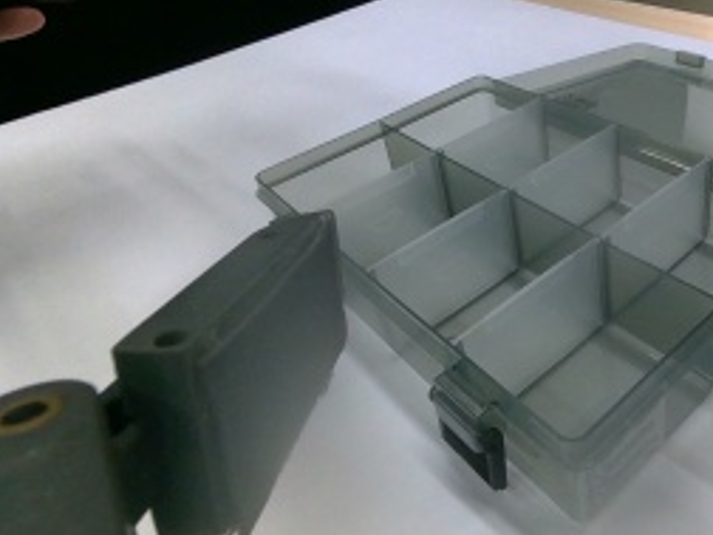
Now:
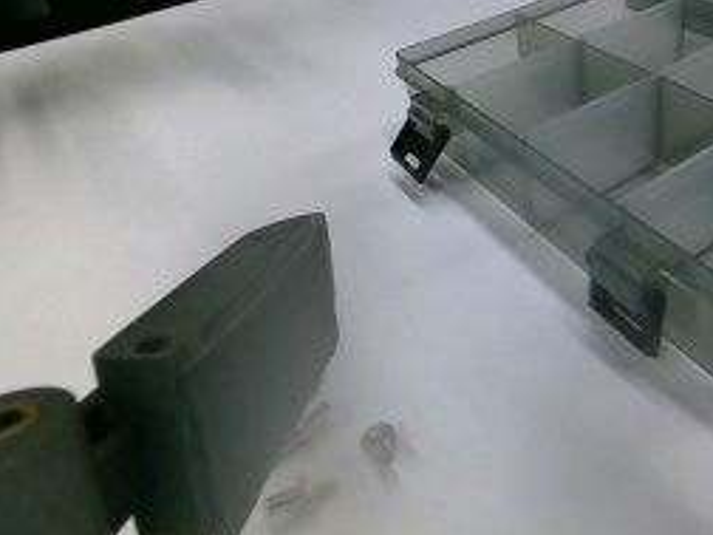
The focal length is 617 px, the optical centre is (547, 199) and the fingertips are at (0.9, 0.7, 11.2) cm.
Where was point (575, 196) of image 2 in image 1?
[416, 333]
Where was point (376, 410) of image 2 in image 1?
out of view
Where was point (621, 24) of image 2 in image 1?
[479, 132]
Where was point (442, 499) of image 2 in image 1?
out of view
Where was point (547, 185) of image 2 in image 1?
[392, 319]
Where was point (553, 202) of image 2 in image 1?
[401, 334]
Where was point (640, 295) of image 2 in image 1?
[477, 436]
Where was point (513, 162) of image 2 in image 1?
[363, 294]
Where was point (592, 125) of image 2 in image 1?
[446, 245]
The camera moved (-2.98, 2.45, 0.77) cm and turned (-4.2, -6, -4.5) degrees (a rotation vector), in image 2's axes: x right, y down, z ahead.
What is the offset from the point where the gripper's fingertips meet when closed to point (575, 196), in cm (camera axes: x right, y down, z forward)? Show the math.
Same point in image 1: (416, 333)
Lens distortion: small
Corrected for the turn = (416, 333) rotated by (4.2, 6, 4.5) degrees = (475, 277)
Parallax in x = 475 - 575 = -100 px
Pixels from centre = 475 - 547 = -72 px
Depth = (focal length * move right - pixels from centre * move ahead) / parallax = (617 * (-2.98) - (-72) * 0.77) / (-100) = (-1838.66 - (-55.44)) / (-100) = -1783.22 / (-100) = 17.8 cm
Right of the camera = (x - centre x) * depth / focal length = (575 - 547) * 17.8 / 617 = 0.8 cm
Down from the camera = (y - centre y) * depth / focal length = (196 - 199) * 17.8 / 617 = -0.1 cm
Offset = (right, down, depth) - fingertips = (0.8, -0.1, 17.8) - (0.9, 0.7, 11.2) = (-0.1, -0.8, 6.6) cm
Between the fingers? no
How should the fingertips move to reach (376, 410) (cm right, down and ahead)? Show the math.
Same point in image 1: out of view, so can't triangulate
Depth: about 17.4 cm
Right of the camera = (x - centre x) * depth / focal length = (376 - 547) * 17.4 / 617 = -4.8 cm
Down from the camera = (y - centre y) * depth / focal length = (410 - 199) * 17.4 / 617 = 6.0 cm
Offset = (right, down, depth) - fingertips = (-4.8, 6.0, 17.4) - (0.9, 0.7, 11.2) = (-5.7, 5.3, 6.2) cm
Between the fingers? no
